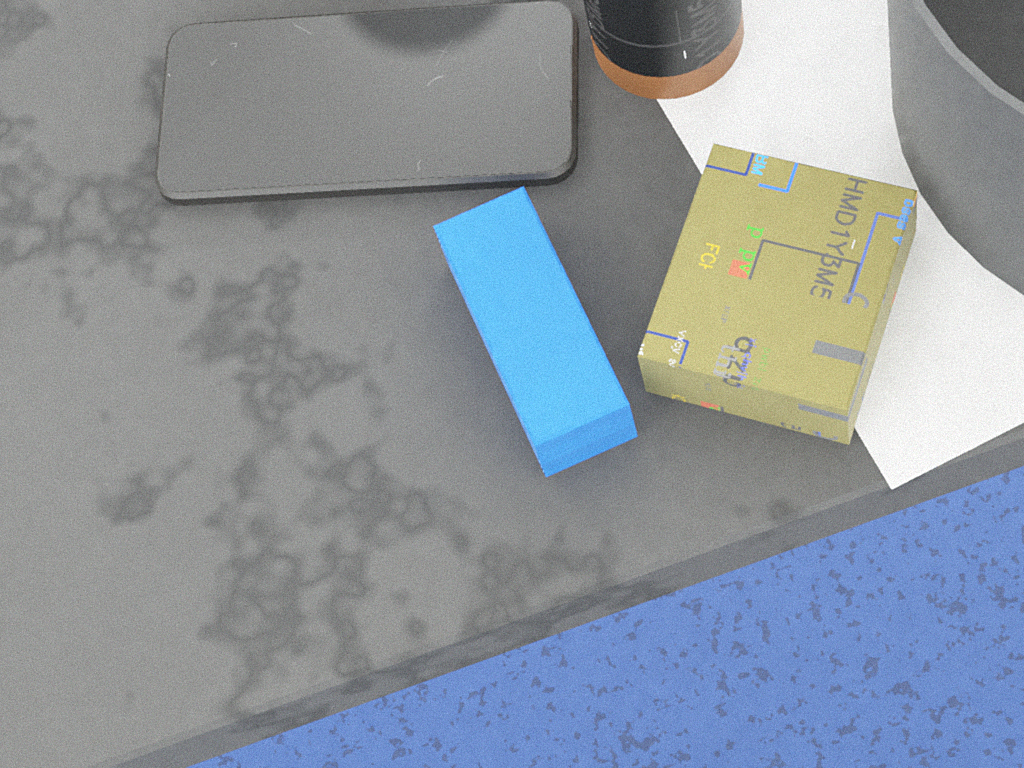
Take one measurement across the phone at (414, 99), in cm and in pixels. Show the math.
Actual size ≈ 14.9 cm
Edge pixels: (160, 114), (578, 90)
Size in the image = sqrt((578 - 160)^2 + (114 - 90)^2) = 419 px
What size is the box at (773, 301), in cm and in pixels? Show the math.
Actual size ≈ 8.4 cm
Edge pixels: (738, 415), (816, 167)
Size in the image = sqrt((816 - 738)^2 + (415 - 167)^2) = 260 px
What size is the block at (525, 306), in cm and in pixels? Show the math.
Actual size ≈ 9.1 cm
Edge pixels: (479, 206), (594, 455)
Size in the image = sqrt((594 - 479)^2 + (455 - 206)^2) = 274 px
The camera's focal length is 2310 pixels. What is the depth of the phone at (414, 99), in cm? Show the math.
Depth = focal length * actual size / size in the image = 2310 * 14.9 / 419 = 82.1 cm
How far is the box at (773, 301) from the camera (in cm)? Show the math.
Depth = focal length * actual size / size in the image = 2310 * 8.4 / 260 = 74.6 cm
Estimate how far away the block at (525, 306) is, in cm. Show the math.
Depth = focal length * actual size / size in the image = 2310 * 9.1 / 274 = 76.7 cm
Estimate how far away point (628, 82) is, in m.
0.80
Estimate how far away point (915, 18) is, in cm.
67.2
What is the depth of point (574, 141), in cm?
79.1
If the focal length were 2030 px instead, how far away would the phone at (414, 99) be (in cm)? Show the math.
Depth = focal length * actual size / size in the image = 2030 * 14.9 / 419 = 72.2 cm
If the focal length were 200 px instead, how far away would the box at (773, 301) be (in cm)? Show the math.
Depth = focal length * actual size / size in the image = 200 * 8.4 / 260 = 6.5 cm
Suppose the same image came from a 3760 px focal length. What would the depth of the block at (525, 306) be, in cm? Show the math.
Depth = focal length * actual size / size in the image = 3760 * 9.1 / 274 = 124.9 cm
